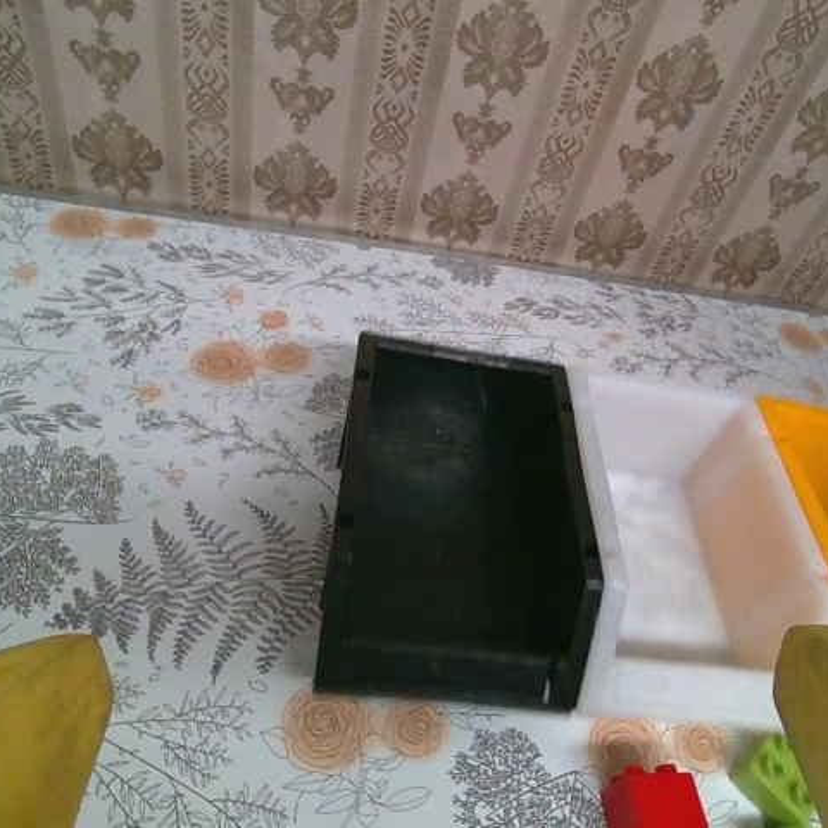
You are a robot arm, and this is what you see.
the black bin near x=457, y=518 z-depth	15 inches
the black bin near x=457, y=518 width across	5 inches
the white bin near x=699, y=552-the red lego closer to camera	the red lego
measured distance the red lego near x=661, y=797 to the white bin near x=699, y=552	6 inches
length of the black bin near x=457, y=518	7 inches
